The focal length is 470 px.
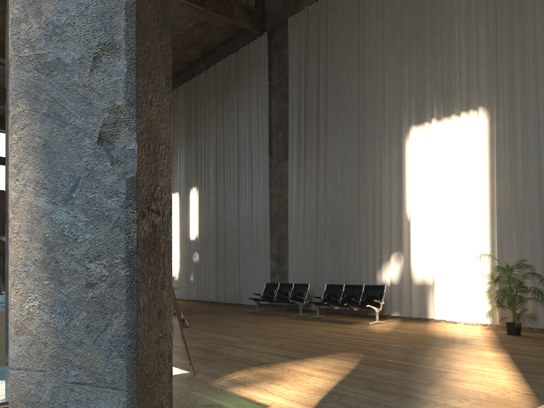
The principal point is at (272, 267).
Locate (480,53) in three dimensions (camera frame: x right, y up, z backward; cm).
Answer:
(420, 429, -940)

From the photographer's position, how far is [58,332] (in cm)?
112

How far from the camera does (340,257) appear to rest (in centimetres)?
1224

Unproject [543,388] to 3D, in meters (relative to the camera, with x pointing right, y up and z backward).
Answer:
(2.58, -1.16, -4.45)

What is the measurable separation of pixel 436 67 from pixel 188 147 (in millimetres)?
10651

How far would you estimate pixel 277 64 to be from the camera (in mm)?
14498

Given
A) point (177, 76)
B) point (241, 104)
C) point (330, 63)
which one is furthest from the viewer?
point (177, 76)

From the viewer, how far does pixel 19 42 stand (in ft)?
3.73

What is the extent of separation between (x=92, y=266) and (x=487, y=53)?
10404 mm

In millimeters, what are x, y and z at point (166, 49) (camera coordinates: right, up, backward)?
(-310, 636, -1365)

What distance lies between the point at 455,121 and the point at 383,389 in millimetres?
7407

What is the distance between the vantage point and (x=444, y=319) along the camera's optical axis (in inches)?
395

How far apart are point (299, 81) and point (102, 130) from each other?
1343 centimetres

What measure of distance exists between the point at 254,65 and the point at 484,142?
8544 millimetres

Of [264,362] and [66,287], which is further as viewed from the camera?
[264,362]

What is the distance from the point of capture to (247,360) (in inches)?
235

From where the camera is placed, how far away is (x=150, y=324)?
3.99ft

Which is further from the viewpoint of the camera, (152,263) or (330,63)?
(330,63)

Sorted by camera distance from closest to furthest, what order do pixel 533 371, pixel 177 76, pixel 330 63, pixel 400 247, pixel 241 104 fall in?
1. pixel 533 371
2. pixel 400 247
3. pixel 330 63
4. pixel 241 104
5. pixel 177 76

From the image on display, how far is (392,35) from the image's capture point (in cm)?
1104

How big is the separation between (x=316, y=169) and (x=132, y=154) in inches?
478

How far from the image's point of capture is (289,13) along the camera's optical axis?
14.1m

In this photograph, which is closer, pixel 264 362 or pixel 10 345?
pixel 10 345
